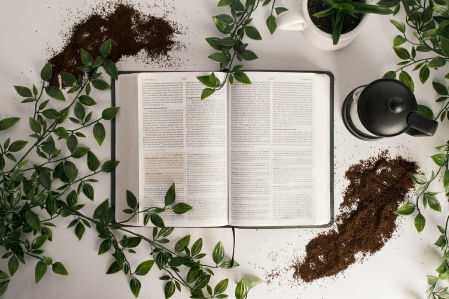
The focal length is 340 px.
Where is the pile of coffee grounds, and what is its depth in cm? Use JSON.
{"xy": [359, 217], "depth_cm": 51.5}
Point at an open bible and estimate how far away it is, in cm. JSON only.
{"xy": [226, 148], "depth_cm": 49.0}
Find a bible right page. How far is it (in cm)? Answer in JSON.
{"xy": [279, 150], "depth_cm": 49.4}
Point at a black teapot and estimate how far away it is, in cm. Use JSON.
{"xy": [384, 111], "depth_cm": 42.0}
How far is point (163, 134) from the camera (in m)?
0.493
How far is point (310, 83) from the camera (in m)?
0.491
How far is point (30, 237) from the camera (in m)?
0.516
